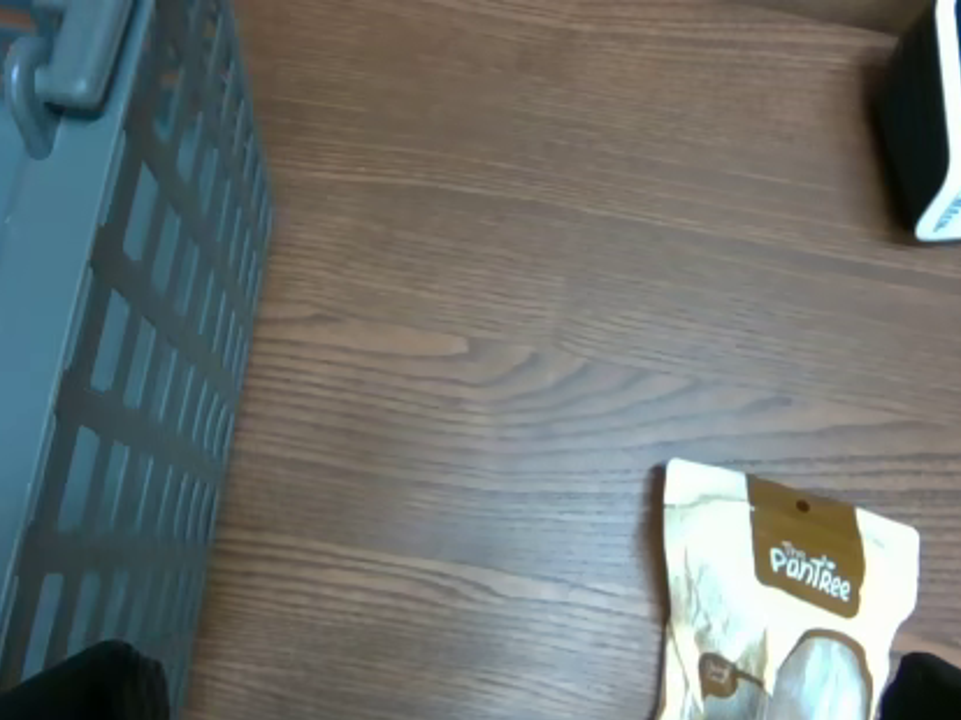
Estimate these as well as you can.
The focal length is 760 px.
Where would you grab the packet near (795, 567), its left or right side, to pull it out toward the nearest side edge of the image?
right
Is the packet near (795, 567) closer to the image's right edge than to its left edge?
yes
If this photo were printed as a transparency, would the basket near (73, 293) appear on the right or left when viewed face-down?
right
